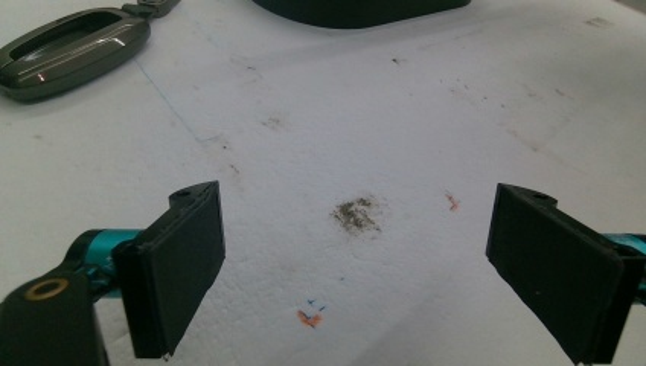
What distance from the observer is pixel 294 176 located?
0.171 meters

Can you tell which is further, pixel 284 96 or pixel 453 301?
pixel 284 96

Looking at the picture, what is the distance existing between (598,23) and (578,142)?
12.30 inches

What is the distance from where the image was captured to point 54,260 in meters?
0.124

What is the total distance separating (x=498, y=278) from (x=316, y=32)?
224 millimetres

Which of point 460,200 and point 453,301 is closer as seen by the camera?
point 453,301

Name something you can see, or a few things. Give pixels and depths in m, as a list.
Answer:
- tray (69, 49): 0.176 m

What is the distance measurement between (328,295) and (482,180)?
0.390 ft

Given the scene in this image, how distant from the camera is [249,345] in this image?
117mm

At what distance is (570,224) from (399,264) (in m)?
0.084

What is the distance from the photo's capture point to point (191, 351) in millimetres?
113

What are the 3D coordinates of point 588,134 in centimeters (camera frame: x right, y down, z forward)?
(20.0, -3.6, 24.7)

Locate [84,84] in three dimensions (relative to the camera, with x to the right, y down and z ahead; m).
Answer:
(-0.135, -0.056, 0.186)

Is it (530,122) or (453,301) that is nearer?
(453,301)

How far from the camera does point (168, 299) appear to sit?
67 millimetres

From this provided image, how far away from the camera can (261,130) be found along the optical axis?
187 mm

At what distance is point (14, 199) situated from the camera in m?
0.136

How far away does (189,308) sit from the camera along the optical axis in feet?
0.252
